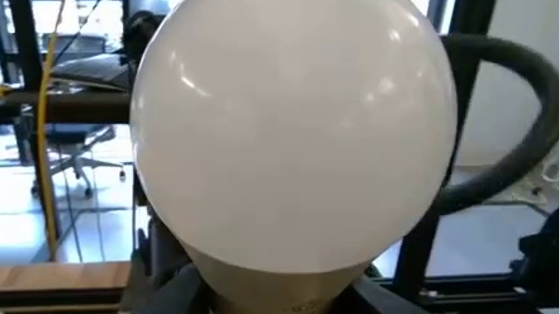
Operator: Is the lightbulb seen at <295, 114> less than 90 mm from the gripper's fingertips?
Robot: yep
